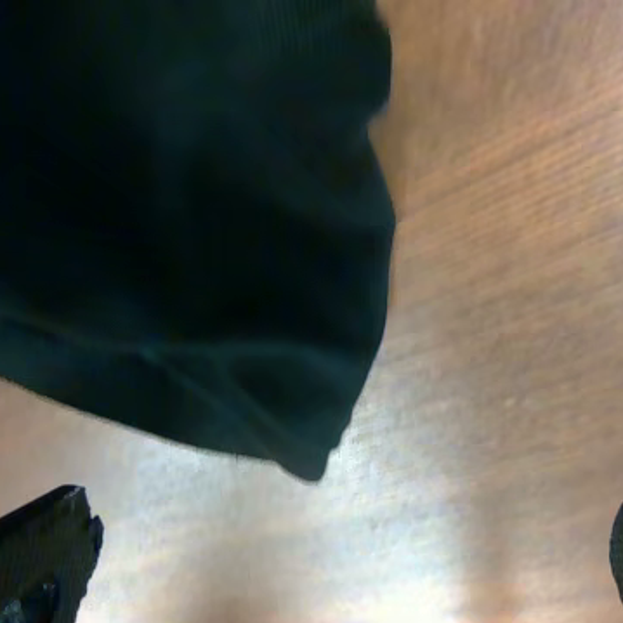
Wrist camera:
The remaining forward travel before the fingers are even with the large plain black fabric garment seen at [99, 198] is 0.075 m.
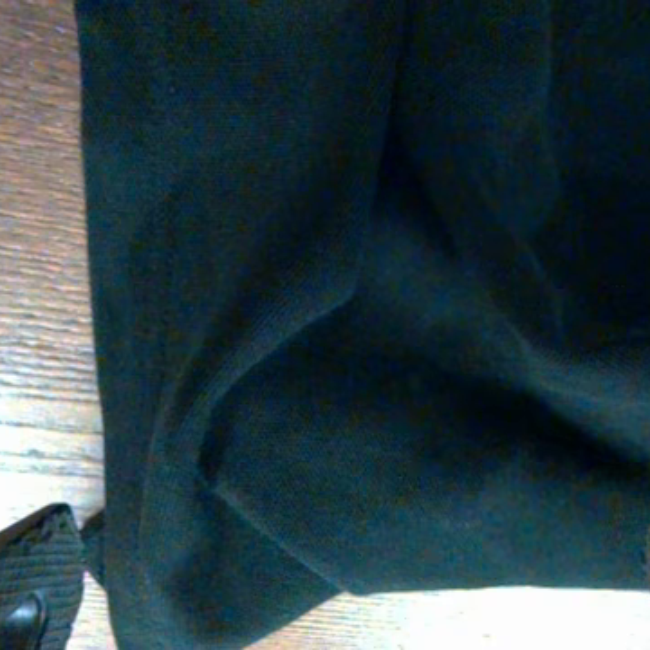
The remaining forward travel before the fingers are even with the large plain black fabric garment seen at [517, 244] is 0.061 m.
